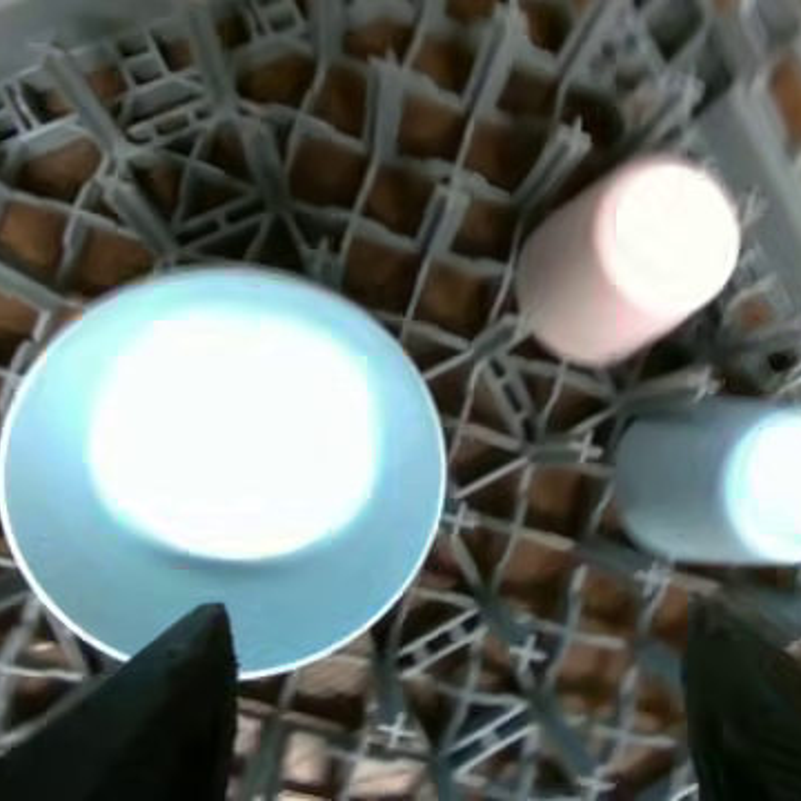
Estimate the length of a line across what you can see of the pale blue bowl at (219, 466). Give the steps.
Real size ≈ 12.1 cm
Opposite edges: (2, 431), (440, 506)
Apparent size = sqrt((440 - 2)^2 + (506 - 431)^2) = 444 px
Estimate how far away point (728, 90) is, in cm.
33.0
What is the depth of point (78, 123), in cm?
31.8
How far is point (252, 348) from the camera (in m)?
0.221
